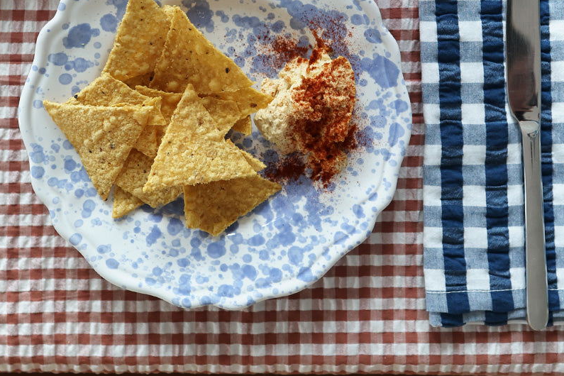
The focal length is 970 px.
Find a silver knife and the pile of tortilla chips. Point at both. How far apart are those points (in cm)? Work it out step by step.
Silver knife: pixel (526, 111), depth ~ 56.0 cm
Pile of tortilla chips: pixel (166, 120), depth ~ 54.9 cm
Gap in the image plane ~ 20.6 cm
Depth gap = 56.0 - 54.9 = 1.1 cm
Total distance = sqrt(gap in the image plane**2 + depth gap**2) = sqrt(20.6**2 + 1.1**2) = 20.6 cm
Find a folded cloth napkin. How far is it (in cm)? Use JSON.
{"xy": [494, 134], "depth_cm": 56.6}
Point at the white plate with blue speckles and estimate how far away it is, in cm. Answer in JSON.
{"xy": [245, 28], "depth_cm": 56.9}
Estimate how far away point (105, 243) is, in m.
0.548
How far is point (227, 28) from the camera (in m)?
0.569
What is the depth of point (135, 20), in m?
0.542
